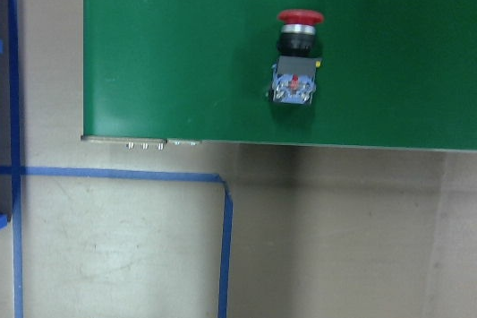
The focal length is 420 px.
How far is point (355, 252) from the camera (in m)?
0.482
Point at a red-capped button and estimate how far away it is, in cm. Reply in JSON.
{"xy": [307, 17], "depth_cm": 36.2}
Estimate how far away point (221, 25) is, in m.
0.370
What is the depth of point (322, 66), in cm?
37.7
